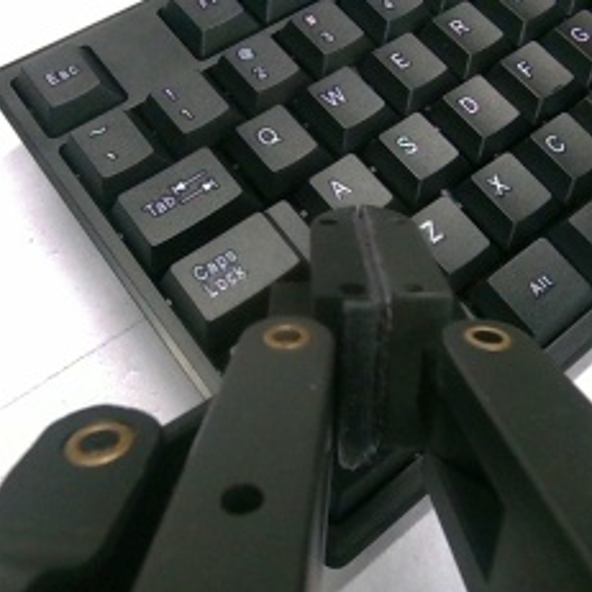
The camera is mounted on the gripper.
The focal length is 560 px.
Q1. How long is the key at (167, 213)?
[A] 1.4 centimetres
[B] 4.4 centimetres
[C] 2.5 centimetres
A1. [C]

